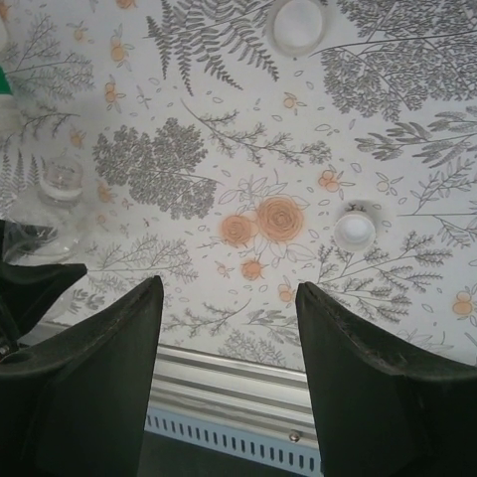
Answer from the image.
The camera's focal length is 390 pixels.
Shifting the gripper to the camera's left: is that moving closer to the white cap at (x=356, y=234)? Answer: no
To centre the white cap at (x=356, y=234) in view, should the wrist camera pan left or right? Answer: right
